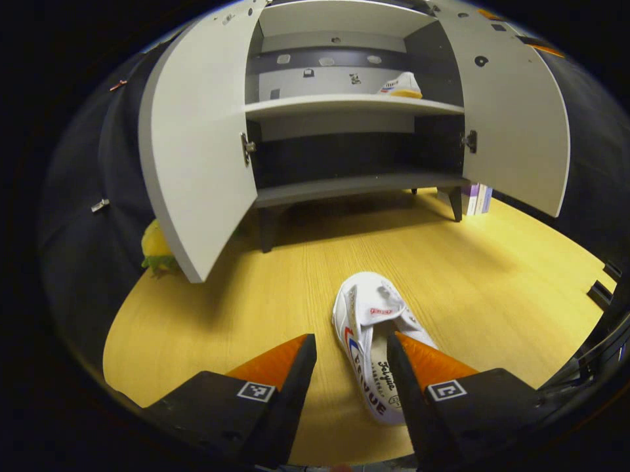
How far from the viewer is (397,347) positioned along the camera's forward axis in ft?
0.385

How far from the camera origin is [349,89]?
47.8cm

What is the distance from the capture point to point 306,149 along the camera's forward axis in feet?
1.901

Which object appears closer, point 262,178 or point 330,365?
point 330,365

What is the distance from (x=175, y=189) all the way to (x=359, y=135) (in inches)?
23.12

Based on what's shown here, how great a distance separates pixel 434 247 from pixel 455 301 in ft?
0.502

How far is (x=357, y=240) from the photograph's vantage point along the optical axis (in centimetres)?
42.2

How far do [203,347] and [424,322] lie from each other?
30.6 centimetres

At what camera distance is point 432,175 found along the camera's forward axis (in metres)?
0.396

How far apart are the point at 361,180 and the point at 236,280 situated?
1.049ft

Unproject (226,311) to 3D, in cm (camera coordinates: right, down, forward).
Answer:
(-14.4, 13.1, 29.2)

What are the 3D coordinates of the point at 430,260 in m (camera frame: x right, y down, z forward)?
(0.204, 0.050, 0.330)

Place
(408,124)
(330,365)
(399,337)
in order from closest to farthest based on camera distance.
(399,337)
(330,365)
(408,124)

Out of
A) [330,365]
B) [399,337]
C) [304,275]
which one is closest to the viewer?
[399,337]

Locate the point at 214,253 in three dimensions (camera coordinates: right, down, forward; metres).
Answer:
(-0.100, 0.019, 0.191)

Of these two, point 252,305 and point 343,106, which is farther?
point 343,106

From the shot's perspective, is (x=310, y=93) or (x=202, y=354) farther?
(x=310, y=93)

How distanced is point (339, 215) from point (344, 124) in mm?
324

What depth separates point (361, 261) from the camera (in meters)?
0.361

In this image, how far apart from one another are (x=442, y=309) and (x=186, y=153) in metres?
0.356

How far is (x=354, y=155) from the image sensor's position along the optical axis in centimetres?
59.9

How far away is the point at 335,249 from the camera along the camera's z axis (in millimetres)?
406

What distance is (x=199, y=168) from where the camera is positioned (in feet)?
0.555
